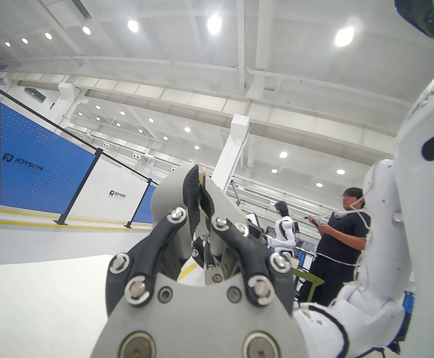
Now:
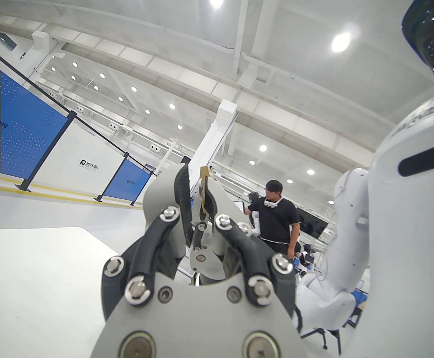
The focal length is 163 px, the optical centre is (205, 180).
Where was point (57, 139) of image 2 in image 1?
[88, 175]
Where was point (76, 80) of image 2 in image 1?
[100, 120]
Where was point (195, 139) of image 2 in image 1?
[213, 157]
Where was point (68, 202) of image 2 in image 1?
[101, 231]
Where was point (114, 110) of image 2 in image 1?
[135, 142]
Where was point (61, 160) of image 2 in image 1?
[92, 193]
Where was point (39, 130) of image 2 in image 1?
[72, 169]
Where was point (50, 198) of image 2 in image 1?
[84, 229]
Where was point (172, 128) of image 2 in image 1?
[190, 150]
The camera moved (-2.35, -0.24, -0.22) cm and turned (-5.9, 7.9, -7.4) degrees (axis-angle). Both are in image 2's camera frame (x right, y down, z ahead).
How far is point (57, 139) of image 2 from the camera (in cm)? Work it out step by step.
Same point in image 1: (88, 175)
Lens distortion: too large to triangulate
Depth ~ 200.0 cm
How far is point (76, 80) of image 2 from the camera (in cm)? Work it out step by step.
Same point in image 1: (100, 120)
Lens distortion: too large to triangulate
Depth ~ 720.7 cm
